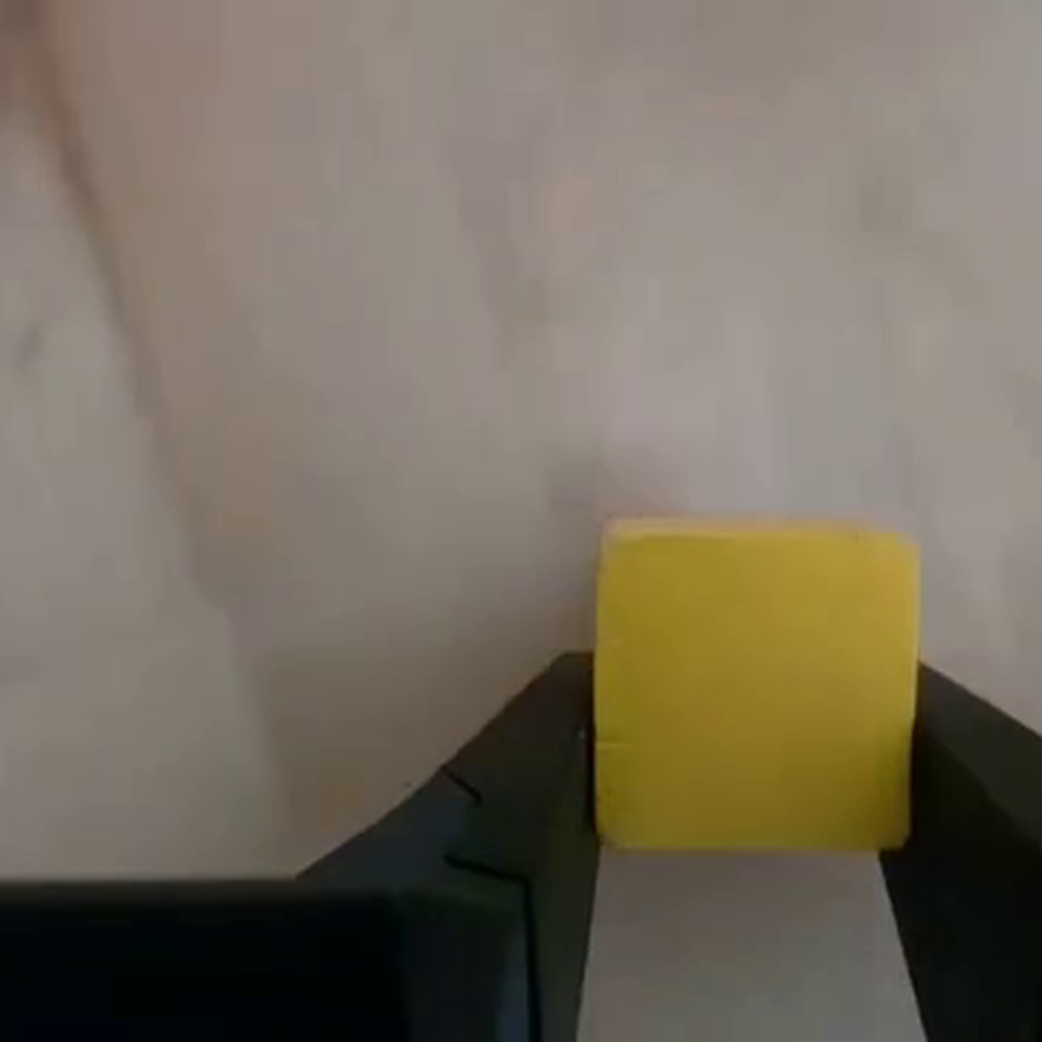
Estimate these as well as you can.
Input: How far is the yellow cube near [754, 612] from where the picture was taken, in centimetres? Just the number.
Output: 8.7
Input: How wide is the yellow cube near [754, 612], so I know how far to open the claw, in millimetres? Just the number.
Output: 30
